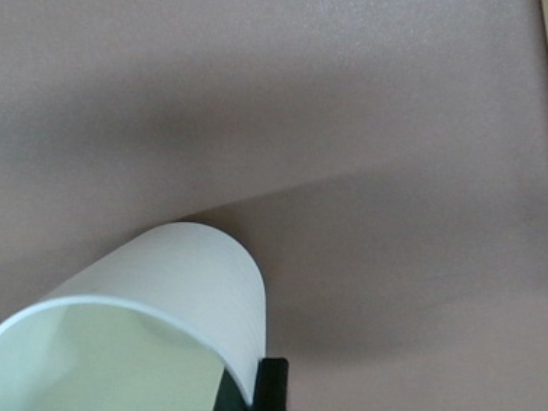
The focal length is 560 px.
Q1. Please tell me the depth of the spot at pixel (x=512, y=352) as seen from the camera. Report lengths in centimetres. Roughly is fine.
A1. Roughly 22 centimetres.

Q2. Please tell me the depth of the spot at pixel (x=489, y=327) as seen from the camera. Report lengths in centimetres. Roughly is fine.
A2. Roughly 22 centimetres.

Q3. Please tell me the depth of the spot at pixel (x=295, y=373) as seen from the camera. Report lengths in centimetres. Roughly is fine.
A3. Roughly 22 centimetres.

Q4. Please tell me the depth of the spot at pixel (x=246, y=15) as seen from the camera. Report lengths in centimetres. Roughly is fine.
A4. Roughly 19 centimetres.

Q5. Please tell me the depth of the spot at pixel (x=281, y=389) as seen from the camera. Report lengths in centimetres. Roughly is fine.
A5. Roughly 14 centimetres.

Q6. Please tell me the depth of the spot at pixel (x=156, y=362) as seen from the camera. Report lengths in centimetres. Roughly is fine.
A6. Roughly 21 centimetres.

